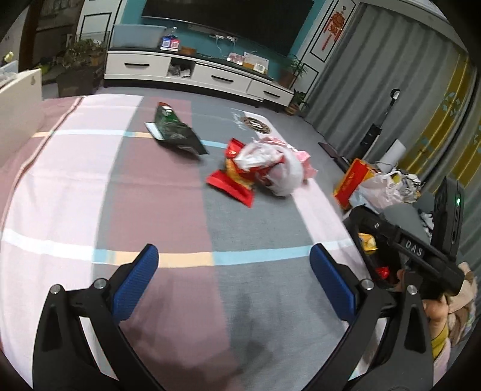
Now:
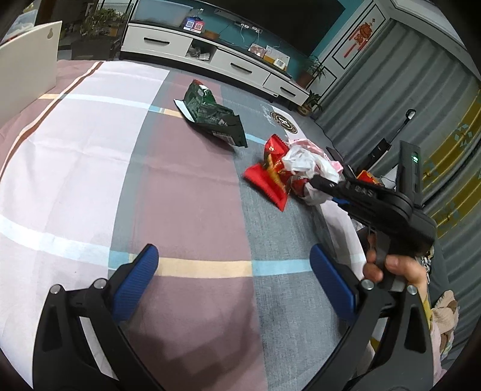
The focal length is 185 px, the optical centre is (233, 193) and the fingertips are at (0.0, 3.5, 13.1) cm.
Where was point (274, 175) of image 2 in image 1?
[235, 175]
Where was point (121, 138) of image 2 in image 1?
[100, 163]
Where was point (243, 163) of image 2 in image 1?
[208, 168]
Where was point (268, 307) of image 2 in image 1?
[231, 294]
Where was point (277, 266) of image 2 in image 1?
[240, 256]
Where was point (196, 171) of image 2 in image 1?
[162, 181]
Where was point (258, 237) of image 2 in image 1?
[219, 231]
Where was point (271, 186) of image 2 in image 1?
[233, 185]
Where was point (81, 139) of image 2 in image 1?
[69, 167]
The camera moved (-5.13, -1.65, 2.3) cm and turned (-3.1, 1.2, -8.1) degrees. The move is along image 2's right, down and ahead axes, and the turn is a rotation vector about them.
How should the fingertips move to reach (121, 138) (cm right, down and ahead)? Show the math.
Match in image 1: (100, 163)
Lens distortion: too large to triangulate
Estimated depth ≈ 17.2 cm
Right of the camera ≈ -12.5 cm
Down from the camera ≈ -6.1 cm
From the fingertips = (right, down, depth) - fingertips = (-12.5, -6.1, 17.2) - (0.0, 3.5, 13.1) = (-12.5, -9.6, 4.1) cm
Would closing now pinch that exact spot? no
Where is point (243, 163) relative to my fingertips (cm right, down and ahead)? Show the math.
Match in image 1: (208, 168)
Lens distortion: small
Without the rotation = (208, 168) rotated by (3.1, -1.2, 8.1) degrees = (208, 154)
Disparity in x = 208 - 243 = -35 px
Pixels from centre = 208 - 233 = -25 px
Depth = (focal length × move right - pixels from centre × move ahead) / disparity = (185 × (-5.13) - (-25) × 2.3) / (-35) = (-949.05 - (-57.5)) / (-35) = -891.55 / (-35) = 25.5 cm
Right of the camera = (x - centre x) × depth / focal length = (243 - 233) × 25.5 / 185 = 1.4 cm
Down from the camera = (y - centre y) × depth / focal length = (163 - 193) × 25.5 / 185 = -4.1 cm
From the fingertips = (right, down, depth) - fingertips = (1.4, -4.1, 25.5) - (0.0, 3.5, 13.1) = (1.4, -7.6, 12.4) cm
Would closing now pinch that exact spot? no
